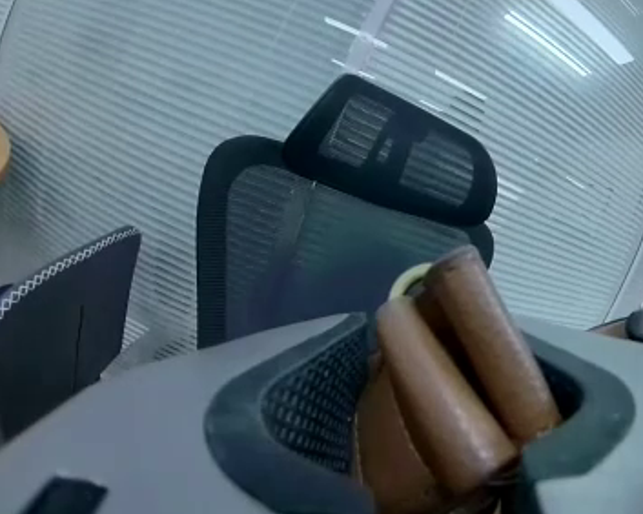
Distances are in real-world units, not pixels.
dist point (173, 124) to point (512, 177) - 765 millimeters
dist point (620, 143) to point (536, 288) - 526 millimeters
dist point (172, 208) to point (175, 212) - 11 millimeters
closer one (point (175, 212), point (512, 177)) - point (512, 177)
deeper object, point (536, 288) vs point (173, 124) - point (536, 288)
